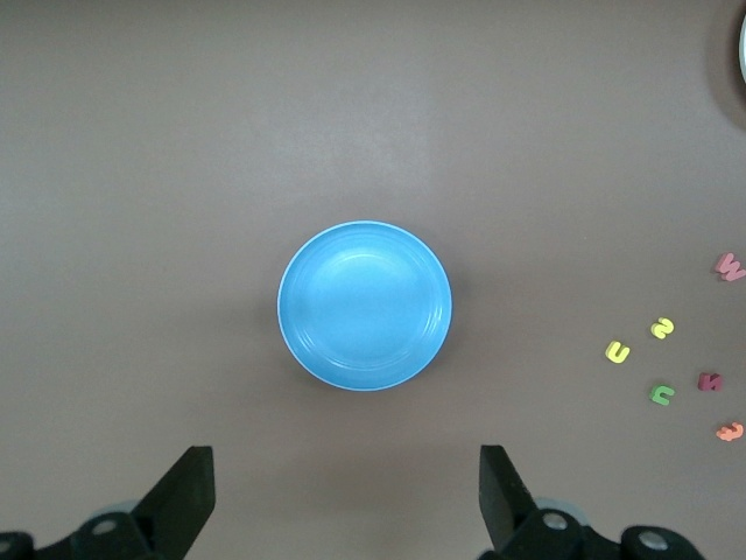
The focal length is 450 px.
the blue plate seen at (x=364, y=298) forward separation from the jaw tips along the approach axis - 14.5 in
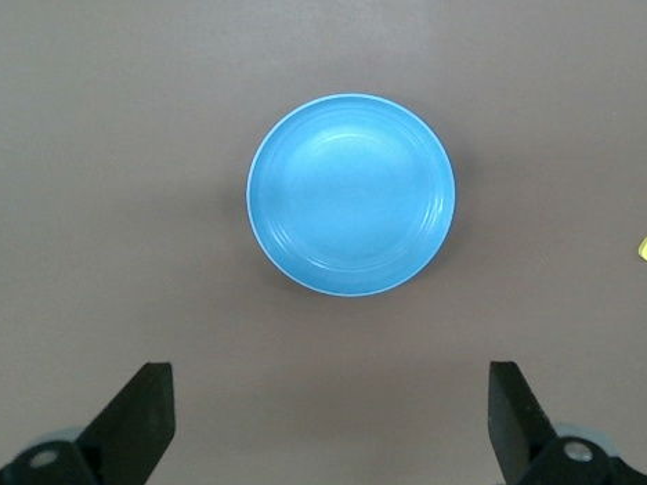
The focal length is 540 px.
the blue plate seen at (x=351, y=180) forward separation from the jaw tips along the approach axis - 14.4 in
